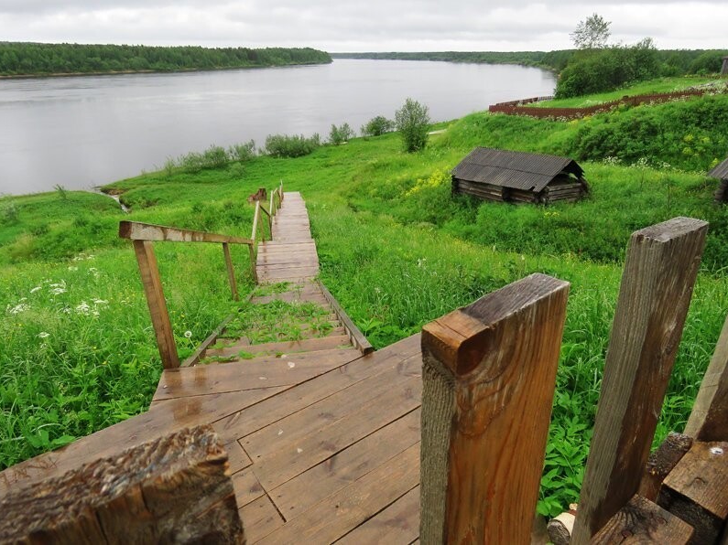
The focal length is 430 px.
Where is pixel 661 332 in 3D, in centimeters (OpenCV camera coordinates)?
(65, 13, 94)

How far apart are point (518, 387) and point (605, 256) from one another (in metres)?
13.7

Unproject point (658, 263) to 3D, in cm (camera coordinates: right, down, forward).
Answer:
(58, -2, 85)

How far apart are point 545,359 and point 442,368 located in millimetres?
218

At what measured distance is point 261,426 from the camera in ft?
8.70

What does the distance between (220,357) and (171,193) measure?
34.4 m

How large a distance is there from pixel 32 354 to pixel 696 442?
3.89m

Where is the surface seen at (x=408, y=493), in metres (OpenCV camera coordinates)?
(0.23, 1.12, 2.20)

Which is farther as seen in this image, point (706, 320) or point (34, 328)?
point (34, 328)

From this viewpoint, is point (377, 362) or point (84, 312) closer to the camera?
point (377, 362)

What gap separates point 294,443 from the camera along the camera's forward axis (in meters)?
2.51

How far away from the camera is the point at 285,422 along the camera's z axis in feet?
8.75

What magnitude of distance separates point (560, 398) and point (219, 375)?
2.29 m

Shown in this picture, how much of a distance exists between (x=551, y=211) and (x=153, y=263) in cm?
1486

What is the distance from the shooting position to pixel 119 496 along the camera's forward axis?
1.26ft

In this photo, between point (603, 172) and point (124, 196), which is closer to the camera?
point (603, 172)

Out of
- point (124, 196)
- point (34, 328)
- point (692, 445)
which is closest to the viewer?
point (692, 445)

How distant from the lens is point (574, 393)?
2.67m

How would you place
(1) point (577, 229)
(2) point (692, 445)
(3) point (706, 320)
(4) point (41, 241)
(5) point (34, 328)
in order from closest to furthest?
1. (2) point (692, 445)
2. (3) point (706, 320)
3. (5) point (34, 328)
4. (1) point (577, 229)
5. (4) point (41, 241)

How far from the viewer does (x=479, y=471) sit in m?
0.73

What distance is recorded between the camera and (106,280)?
7.10m

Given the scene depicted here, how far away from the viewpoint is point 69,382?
3.01 m

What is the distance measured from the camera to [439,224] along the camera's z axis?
18034 mm
